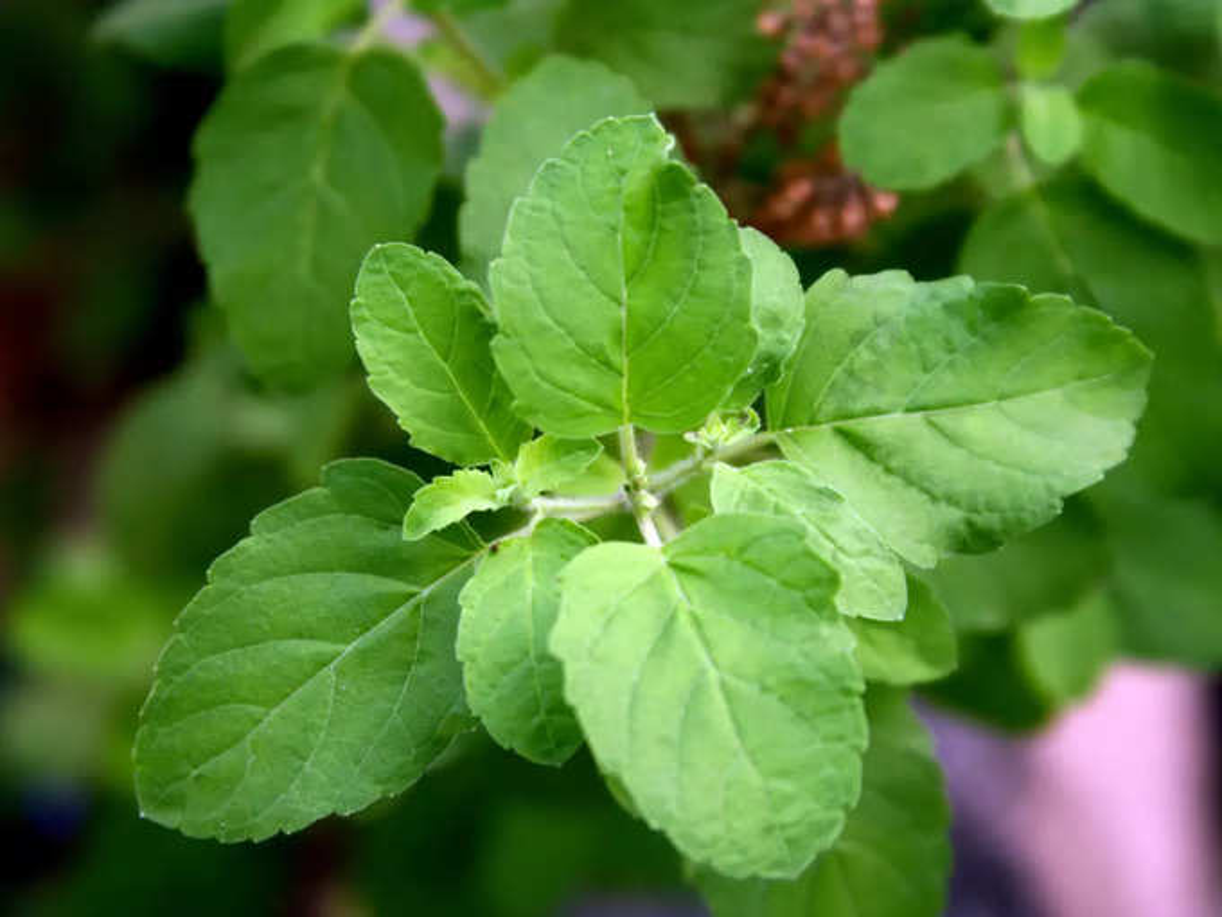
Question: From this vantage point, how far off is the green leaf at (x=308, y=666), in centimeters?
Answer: I'd estimate 21.4 cm.

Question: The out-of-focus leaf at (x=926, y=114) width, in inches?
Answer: Approximately 0.9 in.

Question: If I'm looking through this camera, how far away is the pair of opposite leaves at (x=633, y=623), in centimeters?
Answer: 20.0 cm, roughly.

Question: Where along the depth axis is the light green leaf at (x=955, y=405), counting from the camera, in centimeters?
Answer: The light green leaf at (x=955, y=405) sits about 22.0 cm away.

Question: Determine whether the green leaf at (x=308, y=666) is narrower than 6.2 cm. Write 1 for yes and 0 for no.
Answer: 1

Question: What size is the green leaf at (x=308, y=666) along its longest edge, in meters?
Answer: It's 0.045 m long.

